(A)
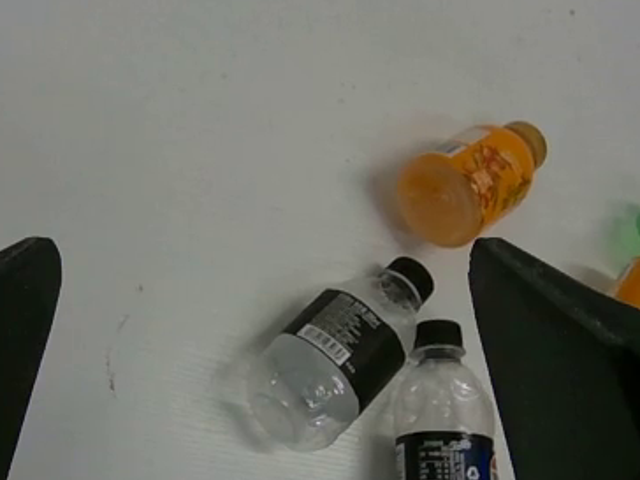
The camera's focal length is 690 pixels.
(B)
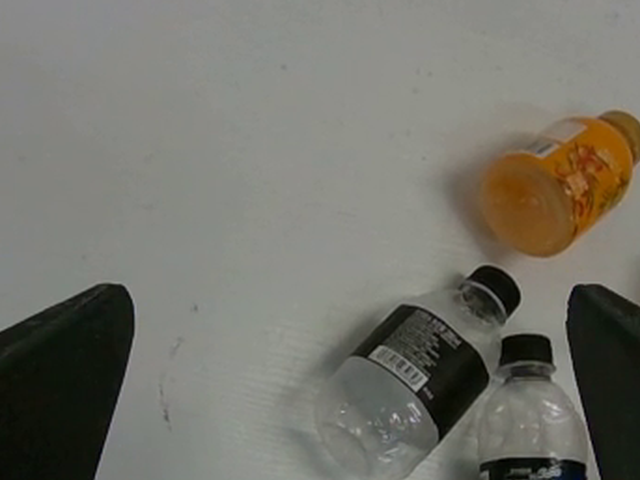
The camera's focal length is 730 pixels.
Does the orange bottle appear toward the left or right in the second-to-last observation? Right.
